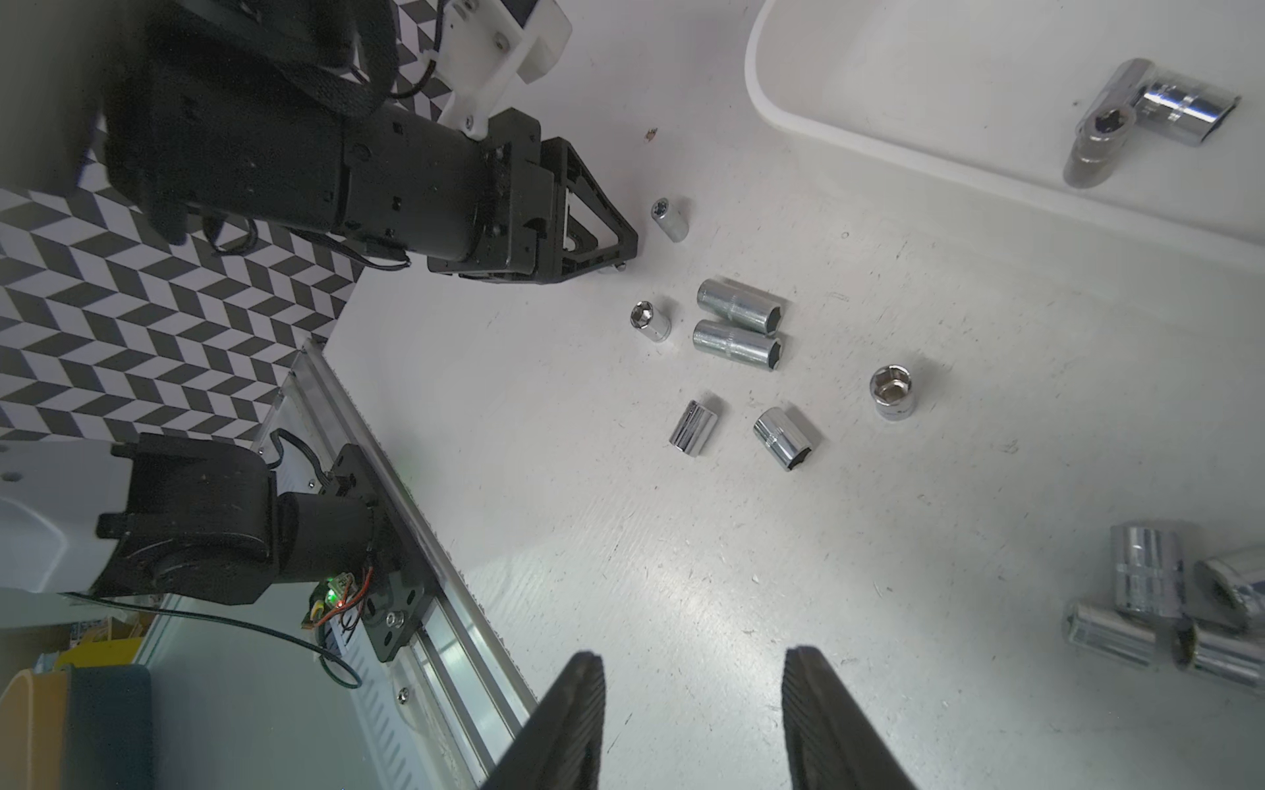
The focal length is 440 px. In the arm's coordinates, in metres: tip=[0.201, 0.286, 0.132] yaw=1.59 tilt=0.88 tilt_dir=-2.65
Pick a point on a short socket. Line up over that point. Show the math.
Short socket: at (893, 393)
Where the gripper would land: (795, 605)
Gap right in the picture ≈ 0.050 m
Gap up in the picture ≈ 0.081 m
Picture right, in the arm's axes = (cos(yaw), sin(yaw)) = (cos(1.59), sin(1.59)) = (-0.019, 1.000)
Picture up, in the arm's axes = (-sin(yaw), cos(yaw)) = (-1.000, -0.019)
Move = gap right × picture right + gap up × picture up = 0.050 × (-0.019, 1.000) + 0.081 × (-1.000, -0.019) = (-0.082, 0.048) m
New position = tip + move = (0.201, 0.286) + (-0.082, 0.048) = (0.119, 0.334) m
Distance to move = √((-0.082)² + 0.048²) = 0.095 m
Lined up before moving (within 0.02 m)? 0.095 ≥ 0.02, so no
